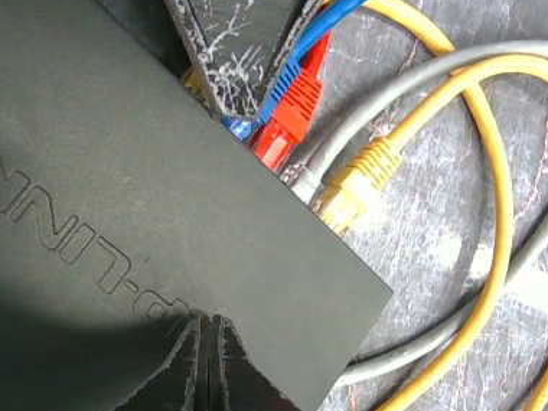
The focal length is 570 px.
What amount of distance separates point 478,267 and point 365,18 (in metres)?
0.102

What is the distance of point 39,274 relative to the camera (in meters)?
0.129

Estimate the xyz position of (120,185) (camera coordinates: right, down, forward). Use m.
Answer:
(-0.038, -0.005, 0.138)

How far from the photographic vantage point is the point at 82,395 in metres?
0.134

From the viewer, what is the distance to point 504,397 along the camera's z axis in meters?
0.235

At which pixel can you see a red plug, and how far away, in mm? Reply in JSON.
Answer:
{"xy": [293, 131], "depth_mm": 172}

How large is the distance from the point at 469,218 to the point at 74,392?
0.517 feet

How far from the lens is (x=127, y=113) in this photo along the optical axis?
139mm

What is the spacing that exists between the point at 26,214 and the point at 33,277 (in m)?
0.015

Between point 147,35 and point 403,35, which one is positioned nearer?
point 147,35

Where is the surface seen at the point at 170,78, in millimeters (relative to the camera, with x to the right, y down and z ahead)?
(-26, -32, 144)

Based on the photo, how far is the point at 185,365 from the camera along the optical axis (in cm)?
10.7

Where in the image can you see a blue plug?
[277, 90]

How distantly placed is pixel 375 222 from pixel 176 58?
0.089 meters

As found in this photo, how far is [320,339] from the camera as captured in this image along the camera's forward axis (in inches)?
6.51

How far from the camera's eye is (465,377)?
0.746ft

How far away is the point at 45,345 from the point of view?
13.0 centimetres

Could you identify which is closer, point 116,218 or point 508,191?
point 116,218

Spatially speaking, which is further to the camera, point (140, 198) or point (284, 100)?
point (284, 100)
